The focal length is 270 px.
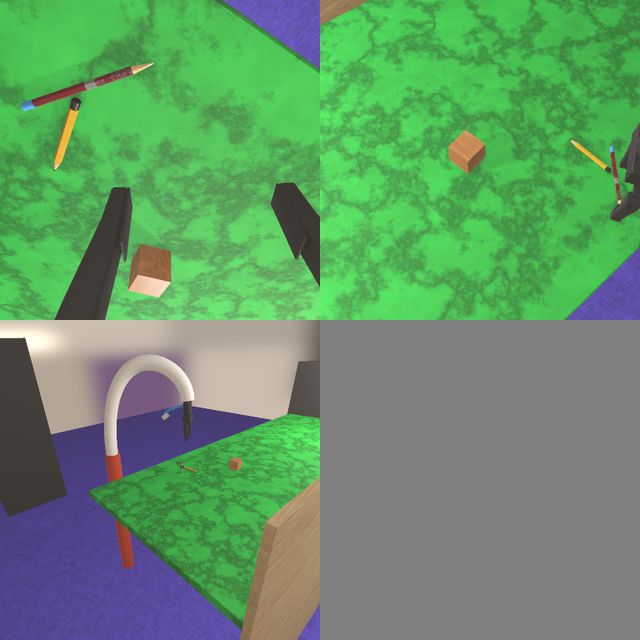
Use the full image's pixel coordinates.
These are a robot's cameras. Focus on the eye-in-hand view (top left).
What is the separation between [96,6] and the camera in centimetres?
20.4

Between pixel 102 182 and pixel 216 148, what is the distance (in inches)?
5.38

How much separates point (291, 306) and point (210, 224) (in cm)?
28.4

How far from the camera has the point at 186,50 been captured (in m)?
0.222

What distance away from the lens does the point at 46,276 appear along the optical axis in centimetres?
45.8

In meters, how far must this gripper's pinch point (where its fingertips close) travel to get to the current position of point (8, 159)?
0.245

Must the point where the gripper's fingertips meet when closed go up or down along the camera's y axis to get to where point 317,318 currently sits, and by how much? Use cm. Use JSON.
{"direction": "down", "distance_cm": 28.3}

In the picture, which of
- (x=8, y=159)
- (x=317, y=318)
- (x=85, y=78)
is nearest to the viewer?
(x=85, y=78)

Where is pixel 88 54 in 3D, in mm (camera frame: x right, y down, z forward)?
(-60, -88, 226)

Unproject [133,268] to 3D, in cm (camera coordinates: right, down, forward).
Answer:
(-3.9, 15.7, 39.2)

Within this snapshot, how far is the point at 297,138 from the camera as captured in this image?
0.891 ft

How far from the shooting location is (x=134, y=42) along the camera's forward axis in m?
0.219

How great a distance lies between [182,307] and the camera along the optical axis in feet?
1.682

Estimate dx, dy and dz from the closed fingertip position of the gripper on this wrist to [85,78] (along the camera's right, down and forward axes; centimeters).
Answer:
(-9.0, -9.2, 8.9)

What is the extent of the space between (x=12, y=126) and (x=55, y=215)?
13.8 cm

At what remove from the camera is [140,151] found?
0.941 ft

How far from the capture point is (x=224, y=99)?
0.814 ft

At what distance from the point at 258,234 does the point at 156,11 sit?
301 millimetres

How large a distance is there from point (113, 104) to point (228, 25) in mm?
118

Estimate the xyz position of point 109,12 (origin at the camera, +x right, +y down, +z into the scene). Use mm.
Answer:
(-39, -113, 206)

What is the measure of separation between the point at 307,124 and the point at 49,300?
52.8 centimetres

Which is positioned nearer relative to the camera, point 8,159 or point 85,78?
point 85,78

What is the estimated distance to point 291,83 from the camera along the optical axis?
23.7 centimetres

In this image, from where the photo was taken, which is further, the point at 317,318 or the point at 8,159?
the point at 317,318

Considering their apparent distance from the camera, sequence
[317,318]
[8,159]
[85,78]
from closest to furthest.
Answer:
[85,78] → [8,159] → [317,318]

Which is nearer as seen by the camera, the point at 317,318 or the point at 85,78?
the point at 85,78
